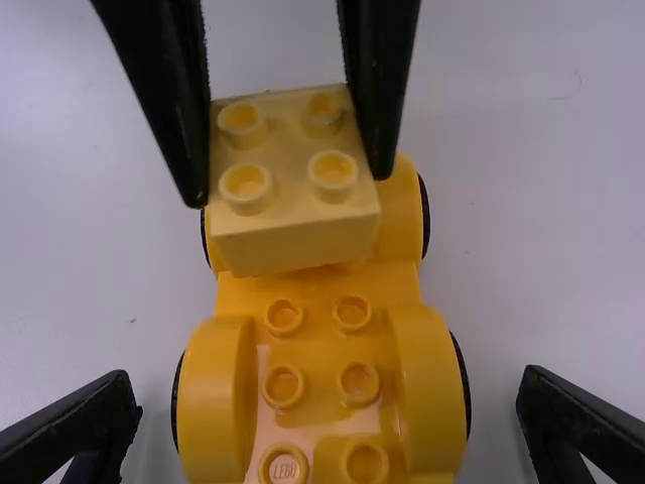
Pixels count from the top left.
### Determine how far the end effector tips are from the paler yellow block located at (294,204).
roughly 48 millimeters

